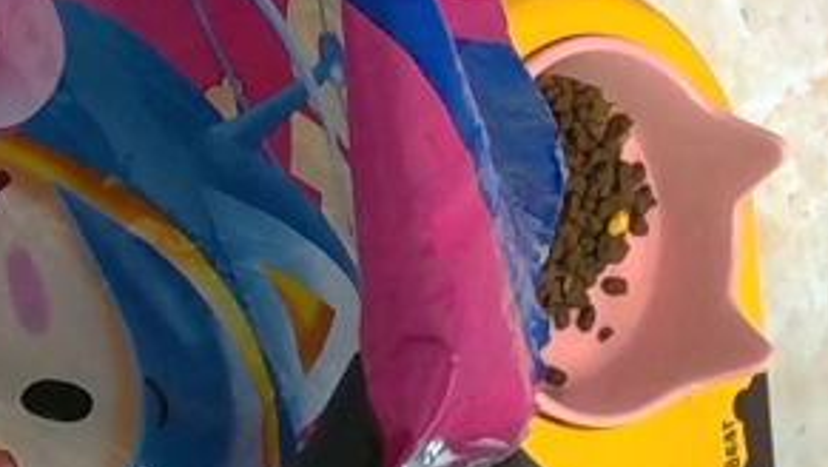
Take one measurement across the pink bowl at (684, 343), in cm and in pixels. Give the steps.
Actual size ≈ 11.9 cm
Opposite edges: (656, 59), (664, 406)
Size in the image = √((664 - 656)² + (406 - 59)²) = 347 px
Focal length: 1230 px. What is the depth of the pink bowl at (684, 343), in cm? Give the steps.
Distance from the camera = focal length × actual size / size in the image = 1230 × 11.9 / 347 = 42.2 cm
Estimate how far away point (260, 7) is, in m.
0.157
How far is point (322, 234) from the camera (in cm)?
15.8
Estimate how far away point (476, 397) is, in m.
0.103
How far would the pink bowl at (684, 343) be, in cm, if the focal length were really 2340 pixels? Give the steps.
Distance from the camera = focal length × actual size / size in the image = 2340 × 11.9 / 347 = 80.2 cm
